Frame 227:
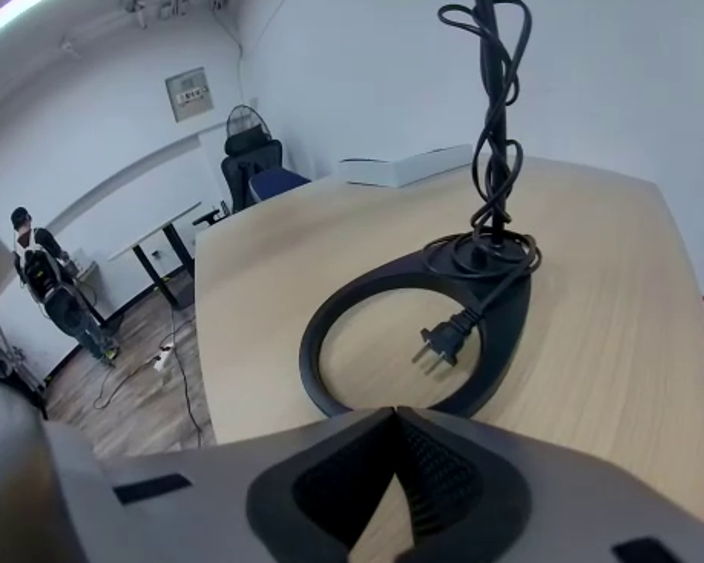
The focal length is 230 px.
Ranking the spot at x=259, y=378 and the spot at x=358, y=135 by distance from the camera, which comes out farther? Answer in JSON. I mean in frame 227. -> {"answer": "spot at x=358, y=135"}
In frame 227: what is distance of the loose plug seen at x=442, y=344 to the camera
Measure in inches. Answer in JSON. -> {"answer_in": 5.0}
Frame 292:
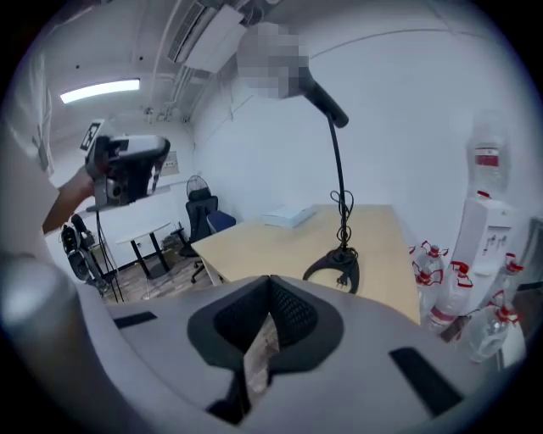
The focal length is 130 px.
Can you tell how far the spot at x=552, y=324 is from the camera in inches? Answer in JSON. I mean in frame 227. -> {"answer_in": 4.9}
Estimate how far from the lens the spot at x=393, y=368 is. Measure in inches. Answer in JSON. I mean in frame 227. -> {"answer_in": 5.5}
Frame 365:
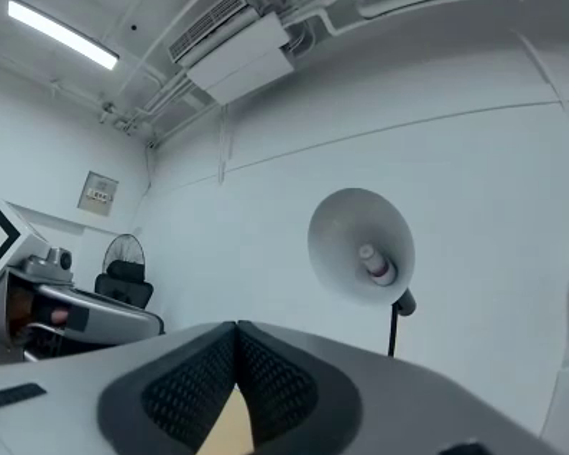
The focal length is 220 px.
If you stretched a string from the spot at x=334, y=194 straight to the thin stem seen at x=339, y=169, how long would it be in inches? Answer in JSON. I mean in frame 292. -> {"answer_in": 32.1}
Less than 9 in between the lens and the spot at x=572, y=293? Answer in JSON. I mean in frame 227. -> {"answer": true}
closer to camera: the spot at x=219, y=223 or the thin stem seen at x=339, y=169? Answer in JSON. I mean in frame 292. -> {"answer": "thin stem seen at x=339, y=169"}
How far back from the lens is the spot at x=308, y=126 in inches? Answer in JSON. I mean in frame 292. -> {"answer_in": 38.7}
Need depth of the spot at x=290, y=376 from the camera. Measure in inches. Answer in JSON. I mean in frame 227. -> {"answer_in": 6.4}
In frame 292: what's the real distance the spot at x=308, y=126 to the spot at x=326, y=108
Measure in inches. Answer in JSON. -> {"answer_in": 36.2}
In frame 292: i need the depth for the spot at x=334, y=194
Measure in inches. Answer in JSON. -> {"answer_in": 40.3}
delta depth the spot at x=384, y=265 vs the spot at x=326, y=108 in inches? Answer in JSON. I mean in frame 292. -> {"answer_in": 1.6}
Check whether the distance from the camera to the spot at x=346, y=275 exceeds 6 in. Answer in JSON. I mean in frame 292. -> {"answer": true}
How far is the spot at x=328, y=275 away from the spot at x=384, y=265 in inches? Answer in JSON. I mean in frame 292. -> {"answer_in": 6.8}
